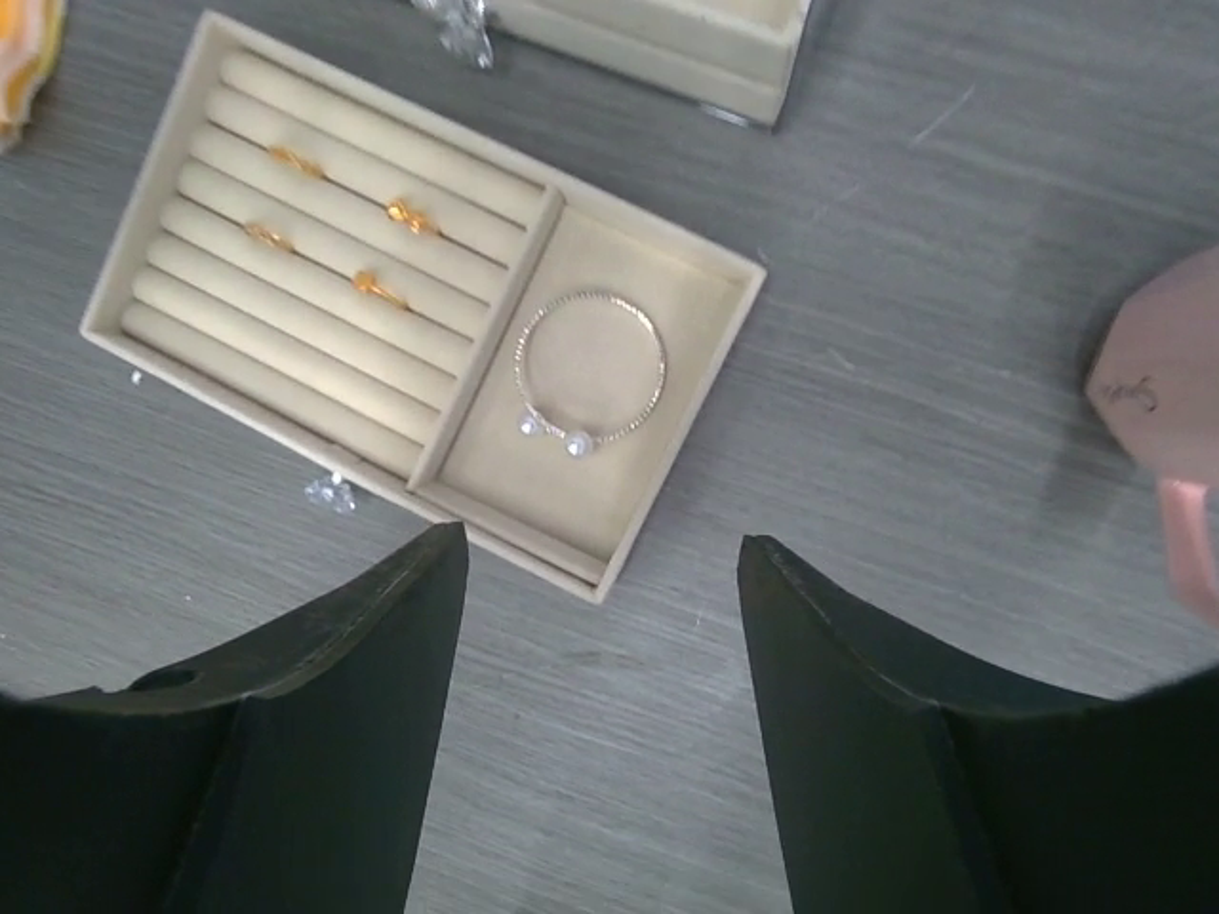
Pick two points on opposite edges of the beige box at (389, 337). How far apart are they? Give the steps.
Physical size ≈ 13.3 cm
Opposite edges: (326, 465), (487, 140)
Size in pixels = √((487 − 326)² + (465 − 140)²) = 363 px
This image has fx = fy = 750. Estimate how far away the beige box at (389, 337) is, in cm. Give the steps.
Depth = focal length × physical size ÷ size in pixels = 750 × 13.3 ÷ 363 = 27.5 cm
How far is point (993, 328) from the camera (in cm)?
27.3
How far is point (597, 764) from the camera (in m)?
0.302
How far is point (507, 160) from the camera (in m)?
0.268
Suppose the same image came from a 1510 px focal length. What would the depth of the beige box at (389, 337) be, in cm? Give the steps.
Depth = focal length × physical size ÷ size in pixels = 1510 × 13.3 ÷ 363 = 55.3 cm
